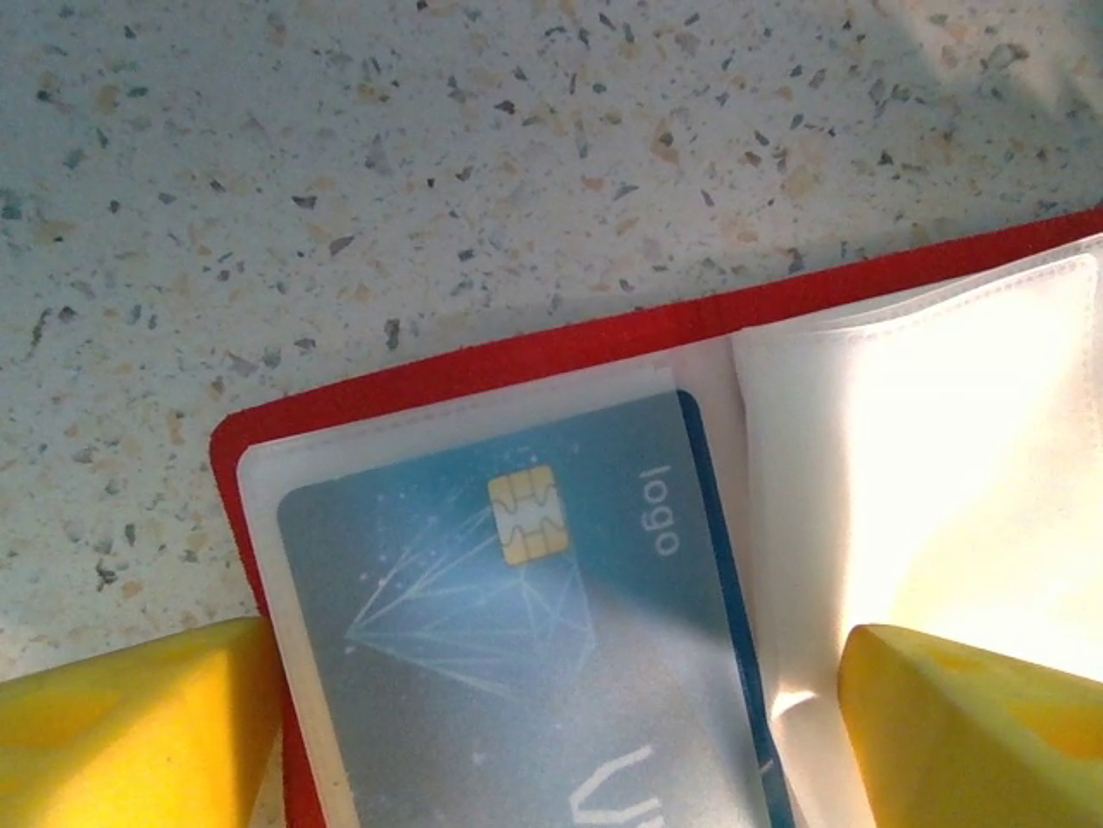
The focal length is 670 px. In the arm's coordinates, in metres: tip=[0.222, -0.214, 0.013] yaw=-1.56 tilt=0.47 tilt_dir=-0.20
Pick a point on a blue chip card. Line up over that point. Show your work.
Blue chip card: pixel (519, 640)
Spot straight below the gripper: (560, 659)
Gap right in the image ~ -0.006 m
Gap up in the image ~ 0.005 m
Image right, in the arm's axes = (cos(yaw), sin(yaw)) = (cos(-1.56), sin(-1.56)) = (0.011, -1.000)
Image up, in the arm's axes = (-sin(yaw), cos(yaw)) = (1.000, 0.011)
Move = gap right * image right + gap up * image up = -0.006 * (0.011, -1.000) + 0.005 * (1.000, 0.011) = (0.005, 0.006) m
Goal = tip + move = (0.222, -0.214) + (0.005, 0.006) = (0.227, -0.208) m
Distance to move = sqrt(0.005**2 + 0.006**2) = 0.008 m
Lined up already (within 0.02 m)? 0.008 < 0.02, so yes
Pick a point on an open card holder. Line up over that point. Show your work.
Open card holder: pixel (450, 370)
Spot straight below the gripper: (560, 659)
Gap right in the image ~ -0.016 m
Gap up in the image ~ 0.040 m
Image right, in the arm's axes = (cos(yaw), sin(yaw)) = (cos(-1.56), sin(-1.56)) = (0.011, -1.000)
Image up, in the arm's axes = (-sin(yaw), cos(yaw)) = (1.000, 0.011)
Move = gap right * image right + gap up * image up = -0.016 * (0.011, -1.000) + 0.040 * (1.000, 0.011) = (0.040, 0.016) m
Goal = tip + move = (0.222, -0.214) + (0.040, 0.016) = (0.262, -0.198) m
Distance to move = sqrt(0.040**2 + 0.016**2) = 0.043 m
Lined up already (within 0.02 m)? 0.043 >= 0.02, so no
